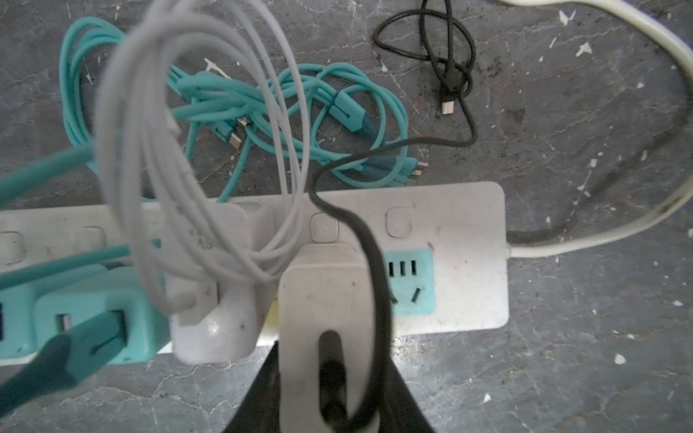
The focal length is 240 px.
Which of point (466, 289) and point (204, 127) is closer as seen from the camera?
point (466, 289)

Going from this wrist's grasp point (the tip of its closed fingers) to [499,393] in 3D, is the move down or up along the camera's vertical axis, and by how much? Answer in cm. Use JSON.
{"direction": "down", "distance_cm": 6.5}

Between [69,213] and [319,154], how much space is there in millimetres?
140

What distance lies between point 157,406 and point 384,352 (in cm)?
17.7

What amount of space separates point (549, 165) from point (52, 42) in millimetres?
337

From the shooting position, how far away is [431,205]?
0.420ft

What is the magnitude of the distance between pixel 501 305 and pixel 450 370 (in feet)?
0.21

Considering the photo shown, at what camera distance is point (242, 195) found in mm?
161

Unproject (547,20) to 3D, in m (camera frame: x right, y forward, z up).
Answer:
(0.147, 0.164, 0.124)

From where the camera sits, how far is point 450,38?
0.494ft

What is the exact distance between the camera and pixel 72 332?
0.230ft

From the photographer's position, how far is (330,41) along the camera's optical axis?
0.527ft

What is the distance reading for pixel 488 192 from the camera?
129 mm

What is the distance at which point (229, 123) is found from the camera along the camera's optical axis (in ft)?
0.51

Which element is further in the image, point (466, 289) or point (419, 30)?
point (419, 30)

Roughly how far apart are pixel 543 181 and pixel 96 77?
30.4cm

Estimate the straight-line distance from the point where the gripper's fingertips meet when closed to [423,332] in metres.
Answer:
0.06

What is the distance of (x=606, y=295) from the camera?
0.555 feet

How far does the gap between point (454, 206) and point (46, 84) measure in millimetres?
262

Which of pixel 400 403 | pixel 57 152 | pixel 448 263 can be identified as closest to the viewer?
pixel 400 403

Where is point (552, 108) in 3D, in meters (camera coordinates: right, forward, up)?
(0.151, 0.166, 0.069)

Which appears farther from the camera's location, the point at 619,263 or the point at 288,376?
the point at 619,263

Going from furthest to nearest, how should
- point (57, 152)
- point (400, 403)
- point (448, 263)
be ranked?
point (57, 152), point (448, 263), point (400, 403)

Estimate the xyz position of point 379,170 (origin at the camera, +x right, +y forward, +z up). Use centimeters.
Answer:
(3.2, 16.0, 2.8)

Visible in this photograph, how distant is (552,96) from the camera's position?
0.17m

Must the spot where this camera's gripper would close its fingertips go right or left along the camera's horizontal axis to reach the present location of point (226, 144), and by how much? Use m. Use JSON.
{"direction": "left", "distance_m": 0.068}

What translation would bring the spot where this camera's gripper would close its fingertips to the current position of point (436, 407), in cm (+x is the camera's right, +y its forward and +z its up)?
(7.3, 7.2, -7.3)
